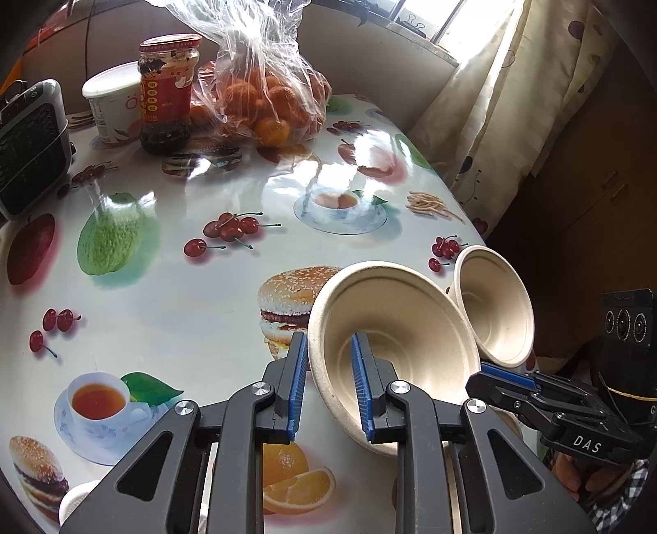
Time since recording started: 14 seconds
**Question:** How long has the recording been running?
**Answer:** 14 seconds

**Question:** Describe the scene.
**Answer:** A table with a glossy, food-printed cover stands near a bright window with a pale curtain. Two beige bowls are near the grippers, while a clear bag of orange fruit, a jar and a white tub sit at the back. Another gripper marked DAS reaches in from the right.

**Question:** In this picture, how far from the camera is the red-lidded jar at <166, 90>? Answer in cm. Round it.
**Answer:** approximately 15 centimeters

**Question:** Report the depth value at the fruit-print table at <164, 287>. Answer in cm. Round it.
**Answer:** approximately 16 centimeters

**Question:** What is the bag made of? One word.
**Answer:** Plastic

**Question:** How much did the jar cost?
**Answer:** I can't tell the jar's price from the photo.

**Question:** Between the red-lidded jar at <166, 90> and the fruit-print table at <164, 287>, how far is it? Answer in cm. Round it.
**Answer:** approximately 19 centimeters

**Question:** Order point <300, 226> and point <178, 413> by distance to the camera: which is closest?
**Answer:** point <178, 413>

